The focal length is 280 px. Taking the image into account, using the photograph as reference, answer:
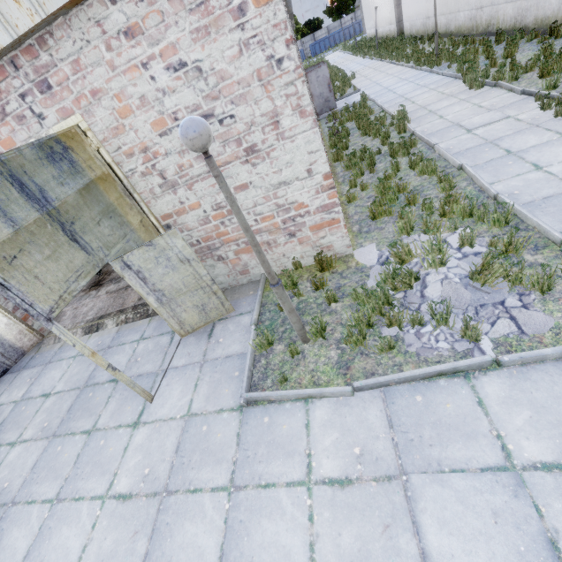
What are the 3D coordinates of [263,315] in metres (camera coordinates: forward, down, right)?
(5.55, 0.67, -0.34)

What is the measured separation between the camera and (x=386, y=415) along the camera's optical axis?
3.38m

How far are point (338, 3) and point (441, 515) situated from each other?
83.2 meters

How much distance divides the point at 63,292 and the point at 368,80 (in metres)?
21.9

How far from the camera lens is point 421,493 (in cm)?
273

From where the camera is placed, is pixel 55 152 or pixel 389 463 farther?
pixel 55 152

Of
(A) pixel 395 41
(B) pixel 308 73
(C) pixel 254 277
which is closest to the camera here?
(C) pixel 254 277

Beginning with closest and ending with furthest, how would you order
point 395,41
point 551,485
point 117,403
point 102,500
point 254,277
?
point 551,485, point 102,500, point 117,403, point 254,277, point 395,41

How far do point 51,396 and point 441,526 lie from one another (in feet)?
24.5

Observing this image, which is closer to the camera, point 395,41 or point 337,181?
point 337,181

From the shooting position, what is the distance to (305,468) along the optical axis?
10.8 feet

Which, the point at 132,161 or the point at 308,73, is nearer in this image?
the point at 132,161

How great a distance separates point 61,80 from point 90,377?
18.1ft

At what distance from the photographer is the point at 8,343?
7.63 m

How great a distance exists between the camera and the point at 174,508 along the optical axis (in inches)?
139

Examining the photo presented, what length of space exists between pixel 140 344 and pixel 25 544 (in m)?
3.35

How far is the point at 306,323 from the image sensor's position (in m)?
4.95

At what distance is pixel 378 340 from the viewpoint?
4.16 m

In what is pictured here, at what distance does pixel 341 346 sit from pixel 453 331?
153cm

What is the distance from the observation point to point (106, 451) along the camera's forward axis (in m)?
4.56

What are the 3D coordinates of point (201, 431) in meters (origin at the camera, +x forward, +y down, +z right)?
(4.18, 2.22, -1.18)

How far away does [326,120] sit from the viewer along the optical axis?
1515cm

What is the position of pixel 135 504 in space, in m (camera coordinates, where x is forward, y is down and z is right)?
(3.75, 2.95, -1.92)
